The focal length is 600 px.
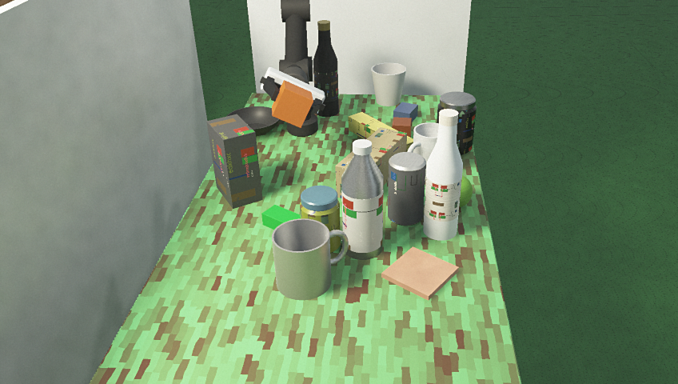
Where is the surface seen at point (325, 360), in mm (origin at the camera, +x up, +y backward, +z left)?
(-233, -835, 19)

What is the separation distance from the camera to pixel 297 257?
35.29 inches

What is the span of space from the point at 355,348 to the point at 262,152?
24.84 inches

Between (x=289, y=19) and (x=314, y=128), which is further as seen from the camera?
(x=314, y=128)

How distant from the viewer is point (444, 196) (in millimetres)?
1016

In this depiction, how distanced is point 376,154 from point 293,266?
0.370 m

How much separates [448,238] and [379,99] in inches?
23.73

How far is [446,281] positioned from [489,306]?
3.17 inches

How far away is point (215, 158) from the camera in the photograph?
1.178 meters

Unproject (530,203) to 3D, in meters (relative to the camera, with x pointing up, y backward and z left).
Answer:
(-0.049, -2.550, -0.808)

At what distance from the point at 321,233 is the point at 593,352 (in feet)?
4.138

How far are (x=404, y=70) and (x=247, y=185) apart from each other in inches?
23.23

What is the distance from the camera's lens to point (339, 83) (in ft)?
5.670

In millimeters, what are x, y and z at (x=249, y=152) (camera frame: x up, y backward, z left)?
(74, -1128, 168)

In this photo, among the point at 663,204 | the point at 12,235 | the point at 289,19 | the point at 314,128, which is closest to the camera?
the point at 12,235

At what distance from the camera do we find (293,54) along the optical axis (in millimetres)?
1311

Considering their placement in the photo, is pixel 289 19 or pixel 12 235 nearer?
pixel 12 235

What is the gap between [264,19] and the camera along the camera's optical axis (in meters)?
1.652

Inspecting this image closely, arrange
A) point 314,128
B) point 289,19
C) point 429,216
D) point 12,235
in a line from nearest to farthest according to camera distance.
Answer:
point 12,235, point 429,216, point 289,19, point 314,128

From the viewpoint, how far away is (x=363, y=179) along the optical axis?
0.948 meters

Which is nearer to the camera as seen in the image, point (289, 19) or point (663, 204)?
point (289, 19)

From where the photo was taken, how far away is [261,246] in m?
1.064

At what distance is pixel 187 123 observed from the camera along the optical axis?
1.576m
